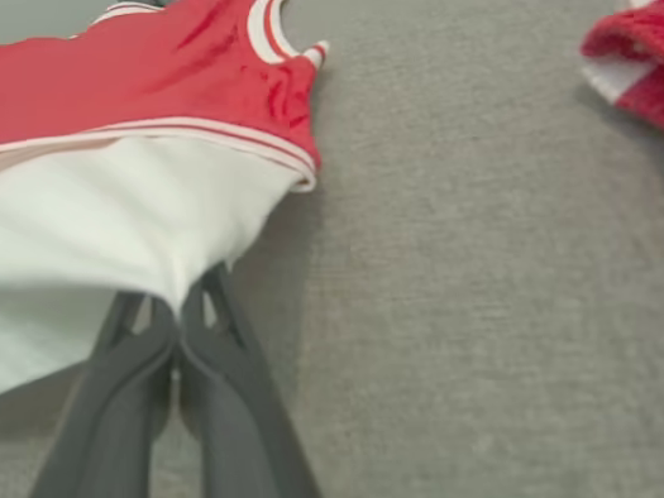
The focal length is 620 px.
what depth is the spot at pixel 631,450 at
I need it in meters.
0.129 m

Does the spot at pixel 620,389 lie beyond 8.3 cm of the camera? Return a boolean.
True

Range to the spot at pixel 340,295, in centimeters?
16.1 cm

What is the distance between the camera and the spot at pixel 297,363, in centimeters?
14.9 cm

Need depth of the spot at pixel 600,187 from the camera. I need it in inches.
6.8 in

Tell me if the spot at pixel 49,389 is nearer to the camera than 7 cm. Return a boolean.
False

